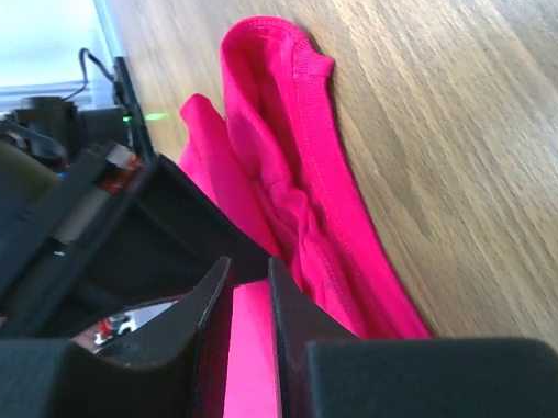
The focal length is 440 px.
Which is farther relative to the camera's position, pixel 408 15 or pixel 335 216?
pixel 335 216

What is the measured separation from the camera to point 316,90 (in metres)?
0.20

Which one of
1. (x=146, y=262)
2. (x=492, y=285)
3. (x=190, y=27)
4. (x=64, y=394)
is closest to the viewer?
(x=64, y=394)

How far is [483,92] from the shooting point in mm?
136

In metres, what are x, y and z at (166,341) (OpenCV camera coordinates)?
(-0.020, 0.024, 0.078)

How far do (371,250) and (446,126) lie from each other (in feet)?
0.21

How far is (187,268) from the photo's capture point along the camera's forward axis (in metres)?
0.19

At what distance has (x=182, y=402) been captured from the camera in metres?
0.06

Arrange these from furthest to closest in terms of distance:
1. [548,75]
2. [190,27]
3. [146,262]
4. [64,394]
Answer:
[190,27]
[146,262]
[548,75]
[64,394]

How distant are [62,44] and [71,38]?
0.065 feet

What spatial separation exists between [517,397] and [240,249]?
0.18 metres

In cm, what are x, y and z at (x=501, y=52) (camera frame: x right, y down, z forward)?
(6.6, -4.6, 12.9)

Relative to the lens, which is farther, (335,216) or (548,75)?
(335,216)

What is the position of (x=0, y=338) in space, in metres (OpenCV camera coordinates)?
(-0.089, 0.042, 0.135)

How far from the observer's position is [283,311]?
0.316 feet

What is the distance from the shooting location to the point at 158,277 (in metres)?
0.18

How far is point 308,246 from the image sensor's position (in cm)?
21.2

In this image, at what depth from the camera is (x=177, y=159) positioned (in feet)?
1.37

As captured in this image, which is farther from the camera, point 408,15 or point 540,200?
point 408,15

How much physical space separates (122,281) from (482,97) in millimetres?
144

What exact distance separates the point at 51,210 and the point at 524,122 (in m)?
0.16

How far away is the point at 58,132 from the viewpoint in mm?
443

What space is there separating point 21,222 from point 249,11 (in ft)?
0.56
